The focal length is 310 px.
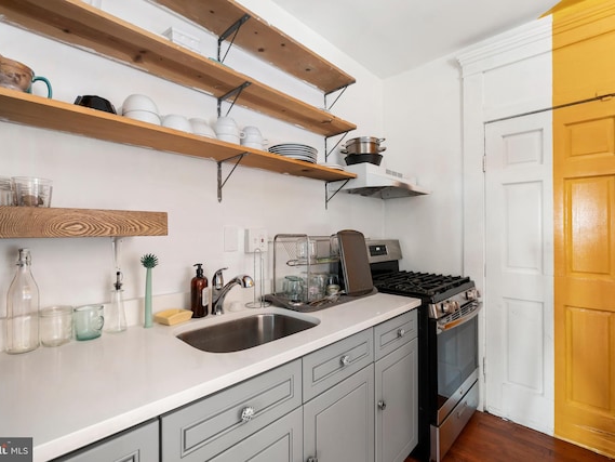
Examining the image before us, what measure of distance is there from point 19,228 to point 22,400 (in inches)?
17.8

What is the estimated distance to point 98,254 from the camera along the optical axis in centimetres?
121

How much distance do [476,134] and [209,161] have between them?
76.7 inches

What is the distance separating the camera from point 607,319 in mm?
1829

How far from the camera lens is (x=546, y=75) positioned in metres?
2.04

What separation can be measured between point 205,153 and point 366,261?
1.19m

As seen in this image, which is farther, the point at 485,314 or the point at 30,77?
the point at 485,314

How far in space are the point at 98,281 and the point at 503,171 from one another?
8.19 feet

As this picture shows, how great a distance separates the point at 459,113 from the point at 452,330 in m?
1.63

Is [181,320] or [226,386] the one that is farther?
[181,320]

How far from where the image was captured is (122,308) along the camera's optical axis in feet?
3.92

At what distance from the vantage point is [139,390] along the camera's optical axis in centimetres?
75

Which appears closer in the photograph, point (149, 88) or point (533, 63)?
point (149, 88)

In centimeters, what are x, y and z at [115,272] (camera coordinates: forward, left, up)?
(124, 79, -17)

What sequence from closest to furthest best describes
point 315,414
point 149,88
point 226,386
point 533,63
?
point 226,386
point 315,414
point 149,88
point 533,63

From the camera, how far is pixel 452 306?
1.85m

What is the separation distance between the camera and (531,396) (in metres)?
2.06

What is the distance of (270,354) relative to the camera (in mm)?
980

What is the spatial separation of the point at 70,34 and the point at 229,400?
1366 millimetres

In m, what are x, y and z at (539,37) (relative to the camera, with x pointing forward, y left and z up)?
(2.04, -1.53, 1.28)

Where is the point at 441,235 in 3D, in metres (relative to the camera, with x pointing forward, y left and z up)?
(2.47, -1.07, -0.03)

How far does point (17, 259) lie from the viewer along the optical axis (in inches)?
39.1

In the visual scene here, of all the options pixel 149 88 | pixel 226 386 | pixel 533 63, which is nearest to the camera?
pixel 226 386
